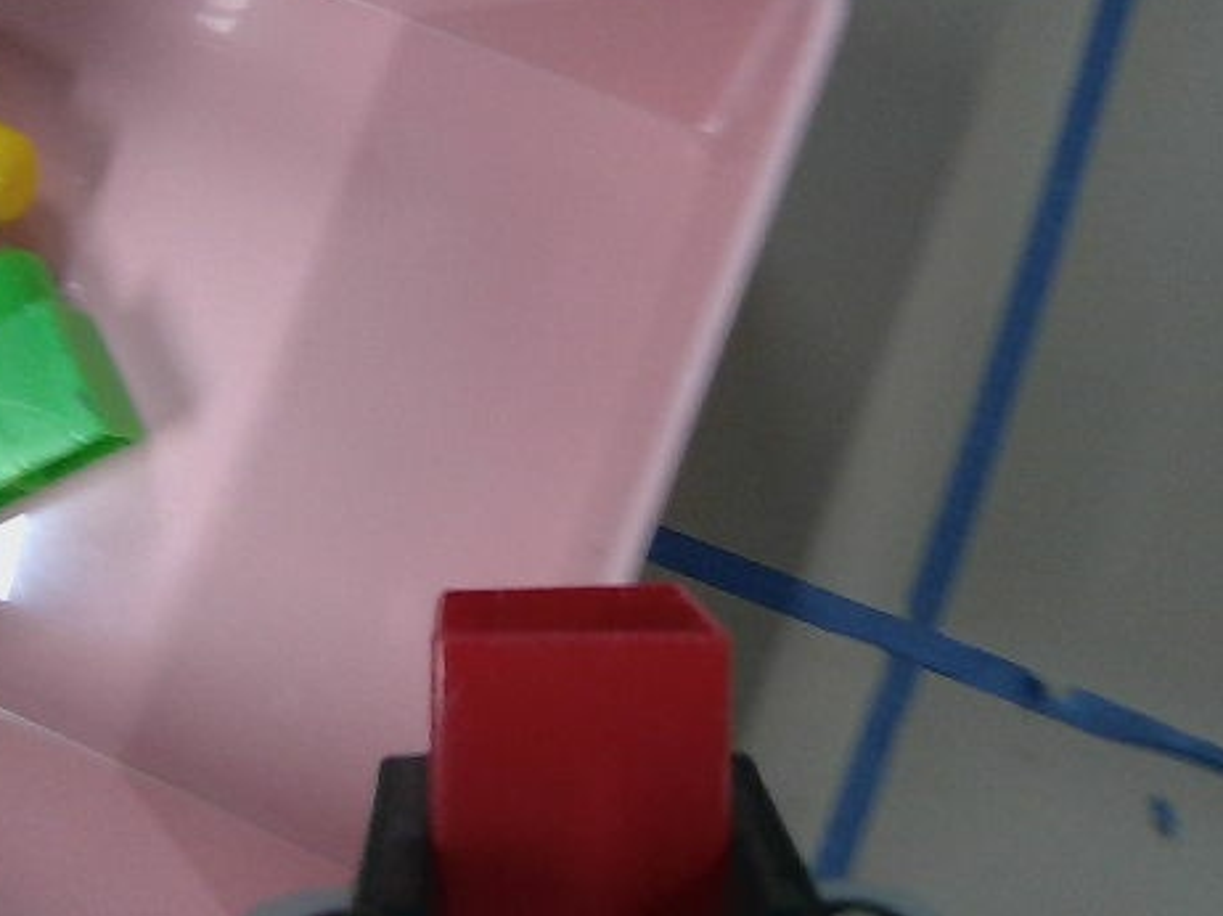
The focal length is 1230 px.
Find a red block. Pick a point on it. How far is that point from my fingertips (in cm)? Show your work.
Where the fingertips would meet: at (564, 830), depth: about 16.0 cm
Red block: at (578, 769), depth: about 12.8 cm
Ahead = object depth - fingertip depth = 12.8 - 16.0 = -3.2 cm
Right of the fingertips: about -0.1 cm
Down from the fingertips: about -1.8 cm
Total distance = sqrt(ahead^2 + right^2 + down^2) = sqrt((-3.2)^2 + (-0.1)^2 + (-1.8)^2) = 3.7 cm
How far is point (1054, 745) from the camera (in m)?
0.31
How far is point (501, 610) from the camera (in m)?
0.14
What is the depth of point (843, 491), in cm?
32.5
